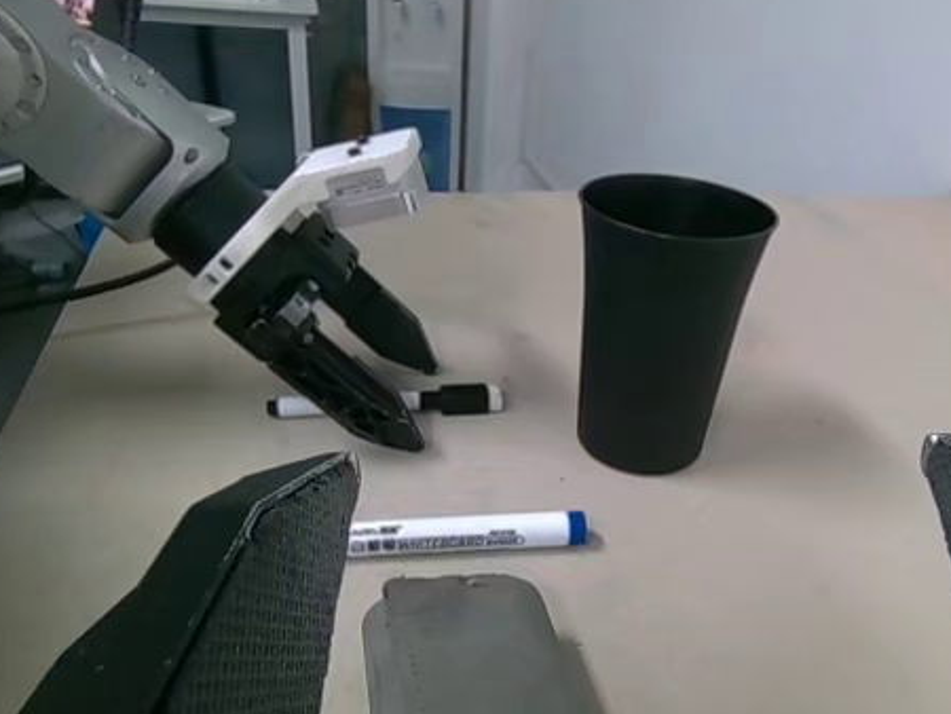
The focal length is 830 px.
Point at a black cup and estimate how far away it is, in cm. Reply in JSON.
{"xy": [673, 241], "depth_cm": 28.6}
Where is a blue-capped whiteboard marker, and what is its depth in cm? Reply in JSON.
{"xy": [472, 533], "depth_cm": 29.2}
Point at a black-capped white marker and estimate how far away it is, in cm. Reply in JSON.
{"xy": [457, 400], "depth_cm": 37.3}
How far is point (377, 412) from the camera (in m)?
0.336
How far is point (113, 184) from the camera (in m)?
0.316
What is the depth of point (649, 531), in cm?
31.6
